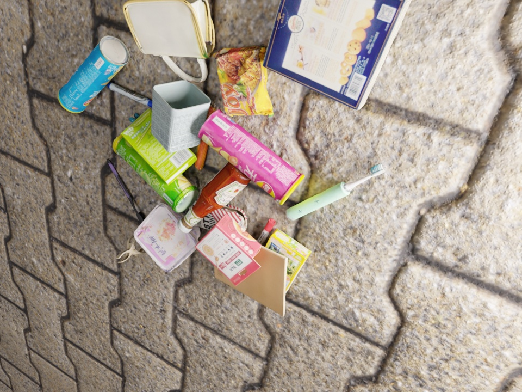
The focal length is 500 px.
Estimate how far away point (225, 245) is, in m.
1.046
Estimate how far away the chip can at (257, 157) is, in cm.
95.5
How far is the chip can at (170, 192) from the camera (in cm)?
110.3
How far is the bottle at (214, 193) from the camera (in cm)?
104.4
